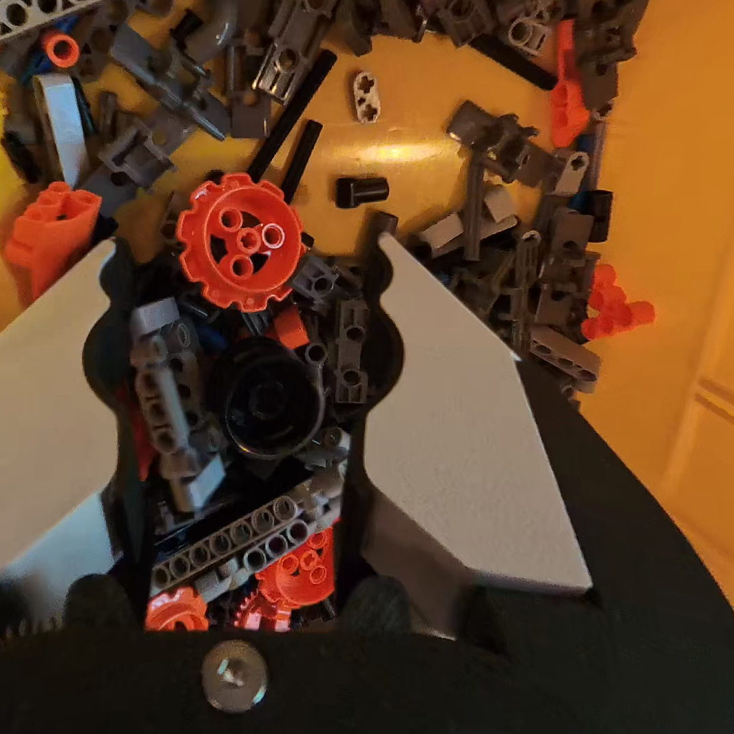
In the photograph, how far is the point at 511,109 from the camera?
0.585 feet

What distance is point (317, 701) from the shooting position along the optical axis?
0.053 m

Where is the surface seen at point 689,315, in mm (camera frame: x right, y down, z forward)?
(91, -18, 188)

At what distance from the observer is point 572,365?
213 millimetres

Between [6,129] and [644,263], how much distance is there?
195mm

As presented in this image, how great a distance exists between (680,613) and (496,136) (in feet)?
0.464

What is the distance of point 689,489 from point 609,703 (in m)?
0.159

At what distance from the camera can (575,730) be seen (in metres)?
0.056

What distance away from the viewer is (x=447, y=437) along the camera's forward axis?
8.4 centimetres

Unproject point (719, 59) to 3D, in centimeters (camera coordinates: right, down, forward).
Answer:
(9.0, -8.3, 15.9)

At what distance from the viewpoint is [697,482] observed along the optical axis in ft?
0.654

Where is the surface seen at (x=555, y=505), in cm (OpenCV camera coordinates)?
(2.2, 1.6, 7.9)

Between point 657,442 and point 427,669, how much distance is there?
0.174m

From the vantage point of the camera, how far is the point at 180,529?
17.6cm

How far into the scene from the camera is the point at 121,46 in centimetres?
11.9

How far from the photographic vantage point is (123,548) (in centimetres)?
7.8
